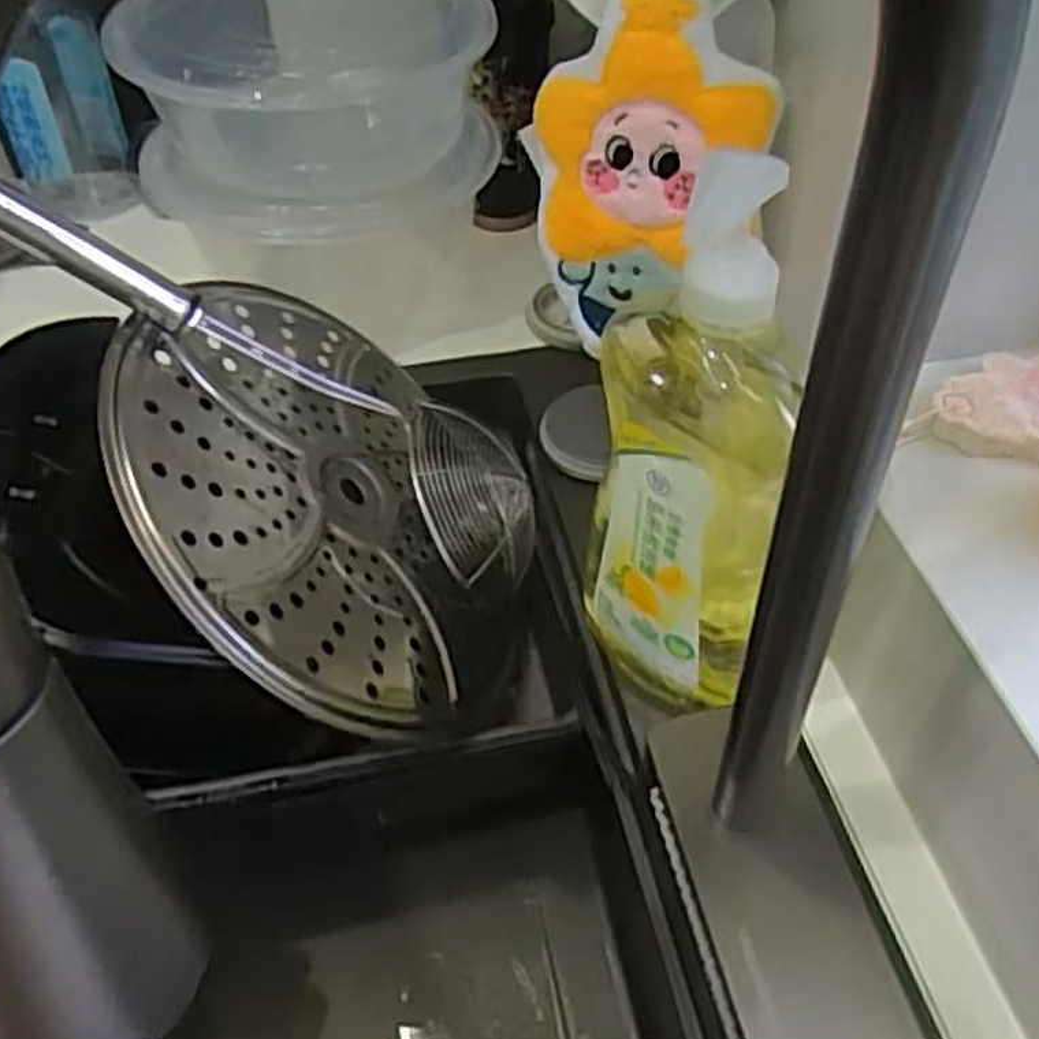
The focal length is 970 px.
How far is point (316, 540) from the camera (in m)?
0.510
